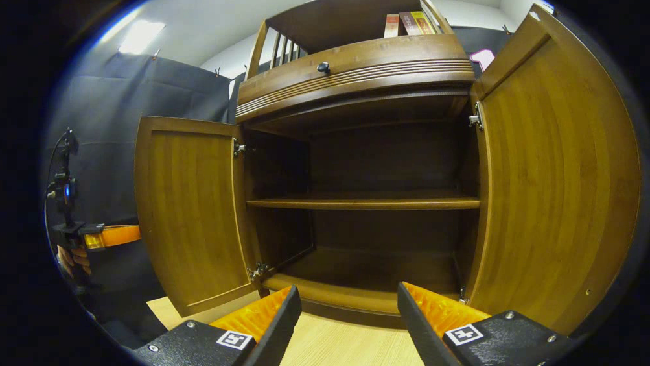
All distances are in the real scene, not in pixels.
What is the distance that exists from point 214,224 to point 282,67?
486 millimetres

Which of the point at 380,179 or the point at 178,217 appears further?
the point at 380,179

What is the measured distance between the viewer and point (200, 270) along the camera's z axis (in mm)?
402

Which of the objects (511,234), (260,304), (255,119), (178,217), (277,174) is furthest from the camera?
(277,174)

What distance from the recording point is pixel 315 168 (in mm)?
832

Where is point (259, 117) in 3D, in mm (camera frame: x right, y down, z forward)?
(-168, -189, 485)

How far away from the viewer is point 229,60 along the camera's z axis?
142.1 centimetres

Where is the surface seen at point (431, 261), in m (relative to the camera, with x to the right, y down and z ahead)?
(0.358, 0.299, 0.587)

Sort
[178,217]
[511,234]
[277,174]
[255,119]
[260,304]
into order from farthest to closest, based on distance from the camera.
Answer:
[277,174]
[255,119]
[178,217]
[511,234]
[260,304]

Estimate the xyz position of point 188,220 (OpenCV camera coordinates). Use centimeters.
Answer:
(-32.0, 9.5, 39.9)

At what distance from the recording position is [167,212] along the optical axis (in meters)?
0.355

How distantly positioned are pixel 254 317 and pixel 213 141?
1.605 ft

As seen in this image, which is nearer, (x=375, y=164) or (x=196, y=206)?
(x=196, y=206)

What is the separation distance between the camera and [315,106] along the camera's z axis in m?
0.415

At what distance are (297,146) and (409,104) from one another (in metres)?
0.487

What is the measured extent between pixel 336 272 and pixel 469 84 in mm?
668

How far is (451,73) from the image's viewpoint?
10.57 inches

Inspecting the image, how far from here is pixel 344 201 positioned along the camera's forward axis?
16.56 inches

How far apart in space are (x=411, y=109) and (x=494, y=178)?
0.274m

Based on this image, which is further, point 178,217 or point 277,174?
point 277,174

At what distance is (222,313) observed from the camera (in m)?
0.483

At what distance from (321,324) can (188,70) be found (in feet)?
5.614

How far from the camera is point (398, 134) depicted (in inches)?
26.61
